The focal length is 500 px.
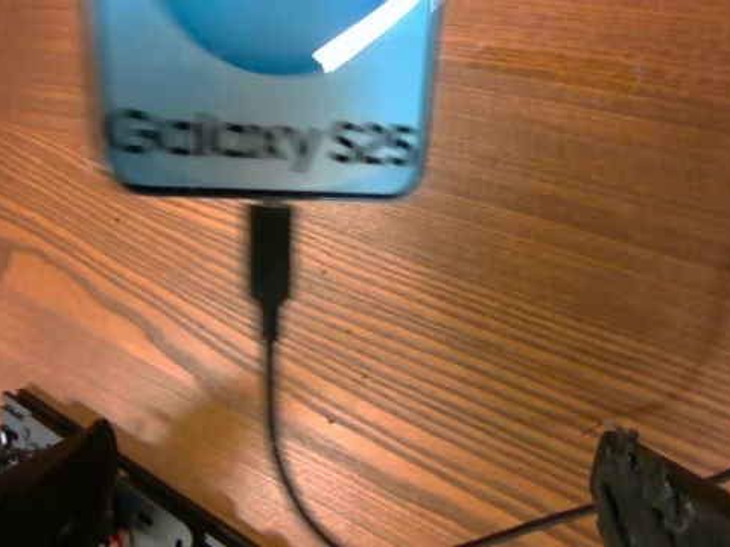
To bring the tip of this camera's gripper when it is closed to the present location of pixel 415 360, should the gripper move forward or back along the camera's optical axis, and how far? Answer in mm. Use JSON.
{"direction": "forward", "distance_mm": 211}

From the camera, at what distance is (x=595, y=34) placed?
0.886ft

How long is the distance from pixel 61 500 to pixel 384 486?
26.4cm

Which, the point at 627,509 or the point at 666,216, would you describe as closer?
the point at 627,509

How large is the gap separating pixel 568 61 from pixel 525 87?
0.083 ft

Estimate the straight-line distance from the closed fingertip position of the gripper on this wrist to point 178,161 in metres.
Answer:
0.066

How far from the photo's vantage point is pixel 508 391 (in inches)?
11.18

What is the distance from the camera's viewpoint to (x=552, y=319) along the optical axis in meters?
0.275

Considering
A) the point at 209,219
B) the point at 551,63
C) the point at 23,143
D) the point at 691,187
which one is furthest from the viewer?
the point at 23,143

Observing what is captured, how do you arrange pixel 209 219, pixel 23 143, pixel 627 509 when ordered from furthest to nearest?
pixel 23 143
pixel 209 219
pixel 627 509

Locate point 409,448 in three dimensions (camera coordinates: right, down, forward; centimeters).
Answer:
(2.8, 10.9, 30.7)

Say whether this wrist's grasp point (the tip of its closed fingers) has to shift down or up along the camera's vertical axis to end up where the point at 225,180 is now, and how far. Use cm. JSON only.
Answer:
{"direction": "up", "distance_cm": 5.4}

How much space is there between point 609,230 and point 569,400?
0.311 feet

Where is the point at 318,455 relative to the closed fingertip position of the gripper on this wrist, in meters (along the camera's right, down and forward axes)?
(-0.029, 0.088, 0.237)

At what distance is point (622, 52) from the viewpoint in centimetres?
26.5

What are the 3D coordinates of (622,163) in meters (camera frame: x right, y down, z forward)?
(0.137, -0.059, 0.263)

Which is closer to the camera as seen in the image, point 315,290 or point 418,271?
point 418,271

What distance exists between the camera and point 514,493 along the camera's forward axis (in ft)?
0.926

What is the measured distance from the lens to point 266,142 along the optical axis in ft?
0.322

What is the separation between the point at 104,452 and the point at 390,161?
0.079m

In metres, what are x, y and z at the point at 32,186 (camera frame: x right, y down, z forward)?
(-0.313, -0.082, 0.455)

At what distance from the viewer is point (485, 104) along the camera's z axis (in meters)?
0.292

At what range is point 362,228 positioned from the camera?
1.054 ft

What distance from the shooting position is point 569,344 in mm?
272

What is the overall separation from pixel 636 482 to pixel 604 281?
20.5 centimetres

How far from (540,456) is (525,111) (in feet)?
0.642

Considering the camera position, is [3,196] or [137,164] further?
[3,196]
